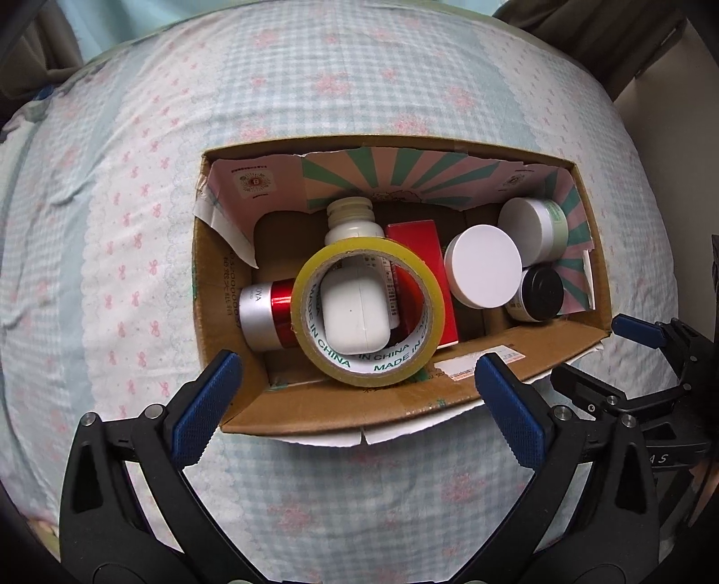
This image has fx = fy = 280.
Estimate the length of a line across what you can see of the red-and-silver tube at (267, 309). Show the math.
Physical span ≈ 4.9 cm
Opposite edges: (264, 283), (274, 350)
Apparent span = √((274 − 264)² + (350 − 283)²) = 68 px
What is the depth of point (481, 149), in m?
0.175
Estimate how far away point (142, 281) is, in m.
0.214
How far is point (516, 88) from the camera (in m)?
0.320
